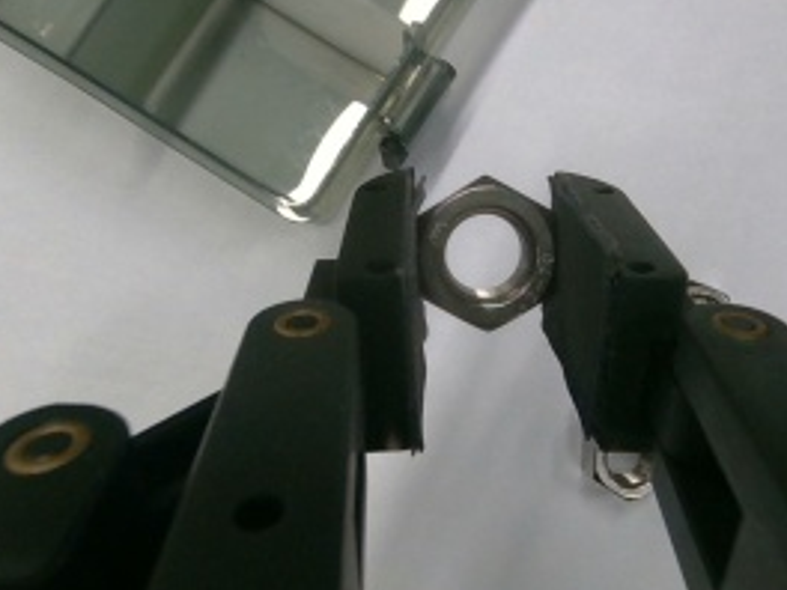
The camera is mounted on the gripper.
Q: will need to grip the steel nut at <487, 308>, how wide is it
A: Just about 2.2 centimeters.
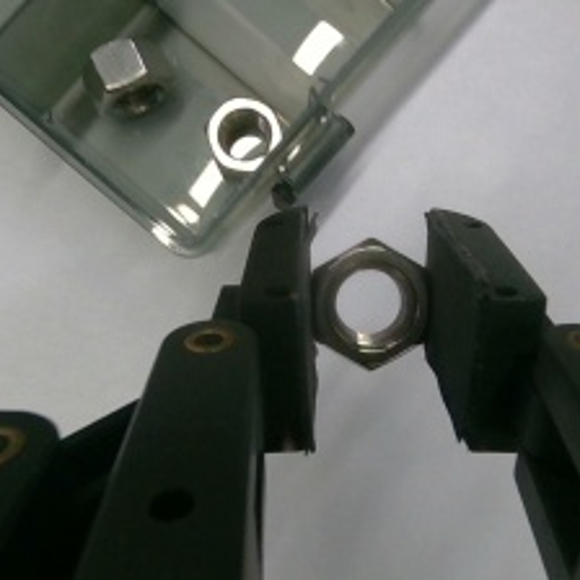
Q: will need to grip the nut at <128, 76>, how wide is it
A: Just about 2.3 centimeters.
